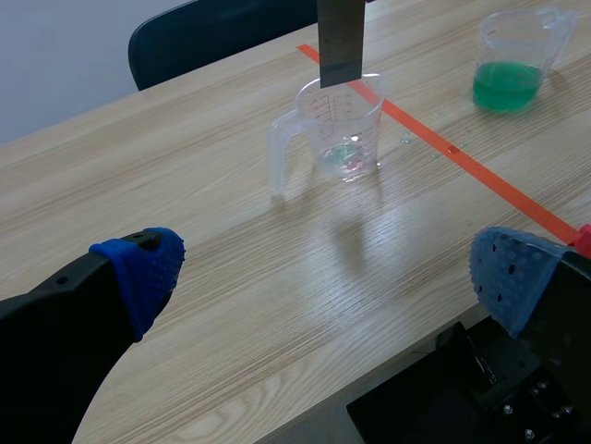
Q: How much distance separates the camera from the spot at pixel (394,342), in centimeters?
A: 29.0 cm
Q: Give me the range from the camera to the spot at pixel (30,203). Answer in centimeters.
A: 47.3 cm
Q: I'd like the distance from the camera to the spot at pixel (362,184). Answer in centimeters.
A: 40.7 cm
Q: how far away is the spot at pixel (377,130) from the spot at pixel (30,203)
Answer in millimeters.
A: 450 mm
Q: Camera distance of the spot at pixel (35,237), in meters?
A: 0.431 m
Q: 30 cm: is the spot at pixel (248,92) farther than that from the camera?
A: Yes
